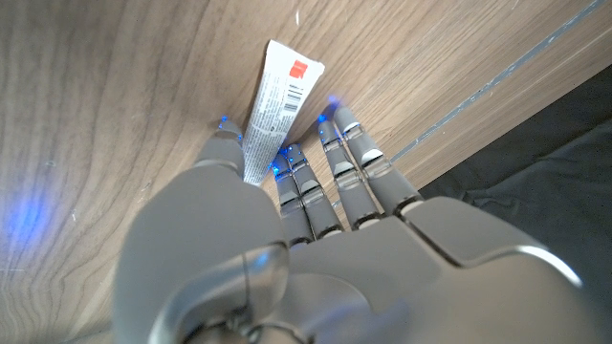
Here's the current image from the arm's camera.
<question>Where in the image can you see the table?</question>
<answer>(x=116, y=96)</answer>
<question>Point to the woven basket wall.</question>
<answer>woven basket wall not visible</answer>
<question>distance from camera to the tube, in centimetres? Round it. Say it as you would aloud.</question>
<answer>thirteen centimetres</answer>
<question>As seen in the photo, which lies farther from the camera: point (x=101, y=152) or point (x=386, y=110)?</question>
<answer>point (x=386, y=110)</answer>
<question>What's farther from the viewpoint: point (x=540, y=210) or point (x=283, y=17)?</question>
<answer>point (x=540, y=210)</answer>
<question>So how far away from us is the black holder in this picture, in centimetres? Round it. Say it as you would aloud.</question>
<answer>black holder not visible</answer>
